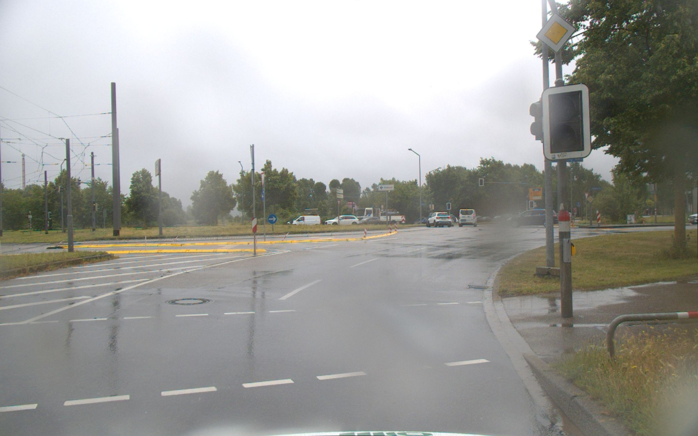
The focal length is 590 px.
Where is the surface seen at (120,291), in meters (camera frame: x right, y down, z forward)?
(-4.46, 1.39, 11.15)

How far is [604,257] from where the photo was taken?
1793cm

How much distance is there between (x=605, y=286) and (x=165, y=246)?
62.8 feet

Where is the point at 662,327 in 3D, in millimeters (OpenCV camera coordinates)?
(2833, 990, 5406)

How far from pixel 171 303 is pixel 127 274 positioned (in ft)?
16.5

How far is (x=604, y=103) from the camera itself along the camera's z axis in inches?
632

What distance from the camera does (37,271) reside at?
47.2 ft

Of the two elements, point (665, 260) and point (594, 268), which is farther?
point (665, 260)

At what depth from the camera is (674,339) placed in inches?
217

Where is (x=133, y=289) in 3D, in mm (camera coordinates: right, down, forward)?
(-4386, 1407, 11635)

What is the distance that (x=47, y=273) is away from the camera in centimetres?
1447

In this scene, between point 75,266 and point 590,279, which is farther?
point 75,266

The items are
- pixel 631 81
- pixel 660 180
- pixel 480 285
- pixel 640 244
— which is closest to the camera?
pixel 480 285

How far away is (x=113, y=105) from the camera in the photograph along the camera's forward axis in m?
34.3

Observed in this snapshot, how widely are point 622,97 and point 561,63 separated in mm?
8289

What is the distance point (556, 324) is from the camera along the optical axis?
317 inches

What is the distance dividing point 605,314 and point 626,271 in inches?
249

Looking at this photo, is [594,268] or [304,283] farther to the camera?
[594,268]

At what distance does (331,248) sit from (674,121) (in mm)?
12592

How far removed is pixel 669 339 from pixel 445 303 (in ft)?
15.6

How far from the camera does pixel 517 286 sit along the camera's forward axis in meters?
11.6

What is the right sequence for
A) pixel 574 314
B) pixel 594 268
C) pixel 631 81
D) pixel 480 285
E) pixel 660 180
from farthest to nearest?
pixel 660 180 → pixel 631 81 → pixel 594 268 → pixel 480 285 → pixel 574 314

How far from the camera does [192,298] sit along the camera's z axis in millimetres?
10265
